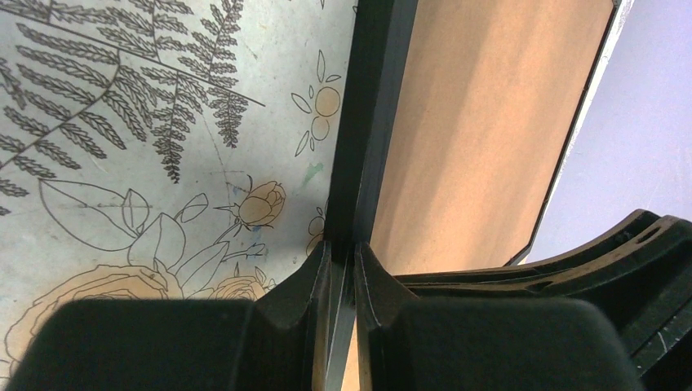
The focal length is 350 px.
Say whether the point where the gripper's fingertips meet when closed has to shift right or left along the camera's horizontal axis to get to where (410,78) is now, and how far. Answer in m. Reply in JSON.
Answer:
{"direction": "right", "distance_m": 0.031}

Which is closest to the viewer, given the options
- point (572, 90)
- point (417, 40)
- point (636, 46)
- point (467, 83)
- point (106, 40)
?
point (106, 40)

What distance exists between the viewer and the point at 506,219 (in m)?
0.388

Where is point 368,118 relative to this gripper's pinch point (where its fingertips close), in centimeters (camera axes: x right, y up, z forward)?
(1.0, 4.9, -1.8)

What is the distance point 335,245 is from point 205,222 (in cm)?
5.8

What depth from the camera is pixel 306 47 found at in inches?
4.44

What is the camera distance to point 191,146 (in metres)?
0.096

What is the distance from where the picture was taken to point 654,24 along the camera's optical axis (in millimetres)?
581

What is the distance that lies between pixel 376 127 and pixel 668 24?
72.5 centimetres

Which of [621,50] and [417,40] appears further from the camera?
[621,50]

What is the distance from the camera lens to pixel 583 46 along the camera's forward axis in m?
0.386

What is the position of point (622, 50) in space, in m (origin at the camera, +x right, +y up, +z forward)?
(0.476, 0.257, 0.601)

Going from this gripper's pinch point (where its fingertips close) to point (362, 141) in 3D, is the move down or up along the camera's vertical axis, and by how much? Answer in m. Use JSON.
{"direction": "up", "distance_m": 0.041}

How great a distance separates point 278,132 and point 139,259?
0.056m

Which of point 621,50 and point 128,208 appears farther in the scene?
point 621,50

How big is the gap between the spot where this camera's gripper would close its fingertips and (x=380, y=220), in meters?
0.035

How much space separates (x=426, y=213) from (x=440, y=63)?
0.088m

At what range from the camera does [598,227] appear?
1.977 ft

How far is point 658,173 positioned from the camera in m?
0.564

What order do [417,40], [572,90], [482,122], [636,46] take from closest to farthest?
[417,40]
[482,122]
[572,90]
[636,46]

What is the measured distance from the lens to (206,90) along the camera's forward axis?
9.4 cm

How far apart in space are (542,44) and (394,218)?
208 millimetres

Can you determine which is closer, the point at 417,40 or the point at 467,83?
the point at 417,40

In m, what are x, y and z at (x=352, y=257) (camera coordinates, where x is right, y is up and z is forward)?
(0.002, -0.025, 0.148)

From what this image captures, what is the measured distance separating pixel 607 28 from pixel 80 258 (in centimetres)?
57.9

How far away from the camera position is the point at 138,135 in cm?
8.5

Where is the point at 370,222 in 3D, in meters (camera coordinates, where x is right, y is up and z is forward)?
(0.010, -0.010, 0.151)
